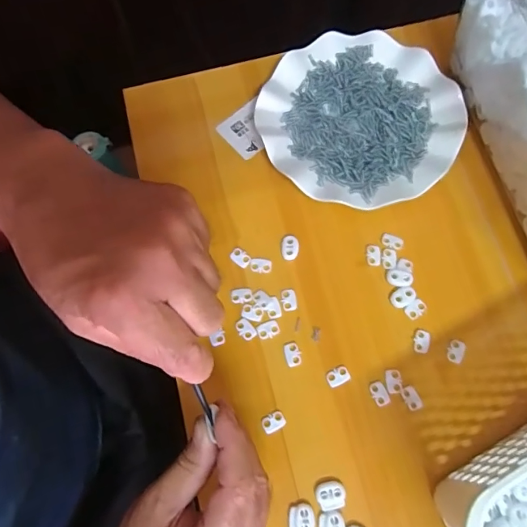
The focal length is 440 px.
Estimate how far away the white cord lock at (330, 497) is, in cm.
33.5
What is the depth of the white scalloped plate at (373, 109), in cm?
42.1
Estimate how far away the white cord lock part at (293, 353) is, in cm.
36.8
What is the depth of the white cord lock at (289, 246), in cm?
39.4
